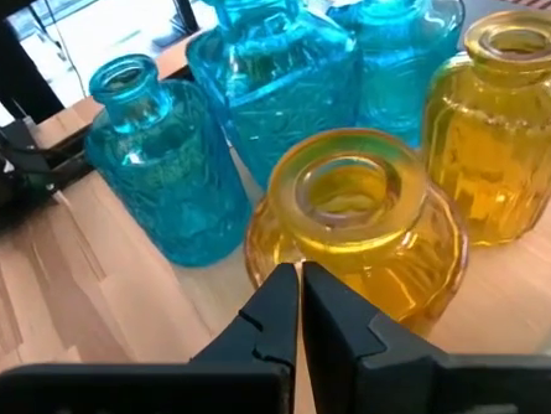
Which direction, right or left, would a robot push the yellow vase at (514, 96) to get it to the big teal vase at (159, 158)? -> left
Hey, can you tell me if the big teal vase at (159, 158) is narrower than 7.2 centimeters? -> yes
